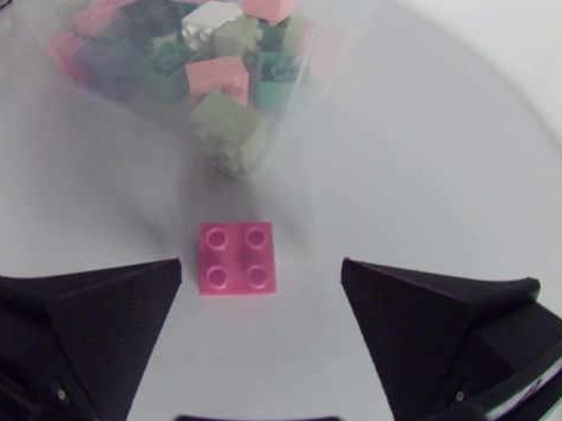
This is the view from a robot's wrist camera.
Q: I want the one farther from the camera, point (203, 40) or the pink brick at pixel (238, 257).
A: The farther one is point (203, 40).
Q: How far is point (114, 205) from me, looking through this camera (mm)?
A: I'd say 126 mm.
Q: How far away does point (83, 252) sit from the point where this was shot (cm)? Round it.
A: 11 cm.
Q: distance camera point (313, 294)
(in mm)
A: I'd estimate 126 mm.
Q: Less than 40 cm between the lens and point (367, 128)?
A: Yes.
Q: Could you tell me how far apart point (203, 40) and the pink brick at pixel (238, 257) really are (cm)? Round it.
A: I get 14 cm.
